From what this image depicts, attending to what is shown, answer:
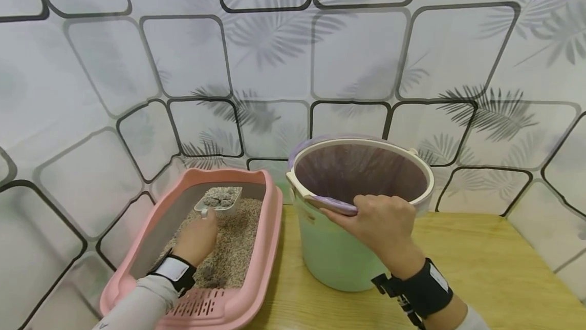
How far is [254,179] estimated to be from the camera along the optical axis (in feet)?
2.371

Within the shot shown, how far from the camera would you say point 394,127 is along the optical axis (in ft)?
2.061

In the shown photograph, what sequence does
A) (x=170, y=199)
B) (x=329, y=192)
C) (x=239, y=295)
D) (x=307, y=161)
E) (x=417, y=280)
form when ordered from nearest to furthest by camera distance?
(x=417, y=280) → (x=239, y=295) → (x=307, y=161) → (x=329, y=192) → (x=170, y=199)

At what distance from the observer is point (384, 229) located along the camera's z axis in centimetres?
33.8

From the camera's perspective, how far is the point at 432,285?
322 mm

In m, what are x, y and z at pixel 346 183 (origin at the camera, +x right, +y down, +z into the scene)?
(0.130, 0.050, 0.599)

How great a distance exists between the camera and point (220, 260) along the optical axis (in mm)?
620

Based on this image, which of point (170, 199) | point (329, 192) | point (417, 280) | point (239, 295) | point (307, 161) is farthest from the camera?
point (170, 199)

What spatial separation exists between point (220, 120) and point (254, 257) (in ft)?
1.318

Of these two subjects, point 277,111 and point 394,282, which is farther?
point 277,111

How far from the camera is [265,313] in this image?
523 millimetres

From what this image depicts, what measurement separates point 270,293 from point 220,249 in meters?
0.182

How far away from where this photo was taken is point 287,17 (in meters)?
0.509

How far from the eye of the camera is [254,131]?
0.676 metres

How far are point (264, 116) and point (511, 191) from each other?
0.723 m

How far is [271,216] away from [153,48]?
0.519m

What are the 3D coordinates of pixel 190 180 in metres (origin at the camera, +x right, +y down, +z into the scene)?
(-0.296, 0.050, 0.702)

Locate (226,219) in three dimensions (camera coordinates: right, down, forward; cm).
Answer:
(-20.1, 18.2, 72.7)

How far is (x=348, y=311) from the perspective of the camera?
0.517 m

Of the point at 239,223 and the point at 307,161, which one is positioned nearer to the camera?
the point at 307,161

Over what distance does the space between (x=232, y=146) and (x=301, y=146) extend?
10.68 inches

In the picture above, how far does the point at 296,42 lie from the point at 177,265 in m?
0.533

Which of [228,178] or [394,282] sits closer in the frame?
[394,282]
